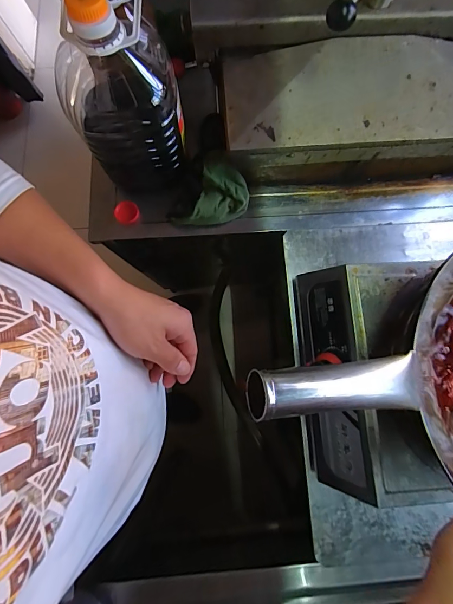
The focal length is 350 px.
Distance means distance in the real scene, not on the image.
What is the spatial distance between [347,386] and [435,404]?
0.159 meters

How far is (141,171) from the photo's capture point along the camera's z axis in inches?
21.32

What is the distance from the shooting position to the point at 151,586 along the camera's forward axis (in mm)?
604

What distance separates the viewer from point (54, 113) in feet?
5.145

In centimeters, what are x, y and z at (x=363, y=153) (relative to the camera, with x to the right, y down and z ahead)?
(22.0, -24.0, 51.7)

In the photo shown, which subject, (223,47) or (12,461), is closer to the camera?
(12,461)

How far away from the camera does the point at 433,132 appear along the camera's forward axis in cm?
48.7

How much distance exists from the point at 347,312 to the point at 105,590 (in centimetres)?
53.1

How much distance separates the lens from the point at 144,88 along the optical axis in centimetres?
39.6

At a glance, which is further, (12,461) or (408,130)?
(408,130)

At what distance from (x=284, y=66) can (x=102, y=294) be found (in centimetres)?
42.8

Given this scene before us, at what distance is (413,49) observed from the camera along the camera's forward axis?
47.2 centimetres

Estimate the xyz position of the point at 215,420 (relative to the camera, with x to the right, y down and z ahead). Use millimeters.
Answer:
(-36, 416, 1434)

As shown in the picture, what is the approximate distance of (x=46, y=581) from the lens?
0.886 feet

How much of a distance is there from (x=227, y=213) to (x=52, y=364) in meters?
0.414

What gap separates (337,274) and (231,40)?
15.24 inches

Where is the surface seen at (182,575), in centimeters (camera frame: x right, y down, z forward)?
(-6.3, 38.8, 61.2)

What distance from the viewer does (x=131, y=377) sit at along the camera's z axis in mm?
376

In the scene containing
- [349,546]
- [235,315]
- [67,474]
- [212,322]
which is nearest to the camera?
[67,474]

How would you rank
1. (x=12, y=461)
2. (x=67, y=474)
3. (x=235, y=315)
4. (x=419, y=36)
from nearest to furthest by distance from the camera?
(x=12, y=461)
(x=67, y=474)
(x=419, y=36)
(x=235, y=315)

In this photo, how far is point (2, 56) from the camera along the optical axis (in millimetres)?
1265

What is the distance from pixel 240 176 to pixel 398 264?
293mm

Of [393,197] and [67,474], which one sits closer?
[67,474]
